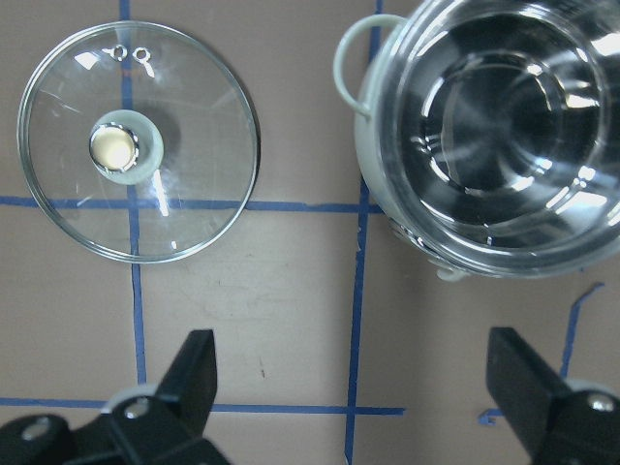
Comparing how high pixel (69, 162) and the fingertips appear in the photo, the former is higher.
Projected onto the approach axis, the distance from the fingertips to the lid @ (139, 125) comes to 0.267 metres.
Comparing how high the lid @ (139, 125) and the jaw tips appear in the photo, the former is higher.
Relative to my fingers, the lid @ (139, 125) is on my left.
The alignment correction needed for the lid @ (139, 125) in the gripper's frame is 0.179 metres left and 0.080 metres up.
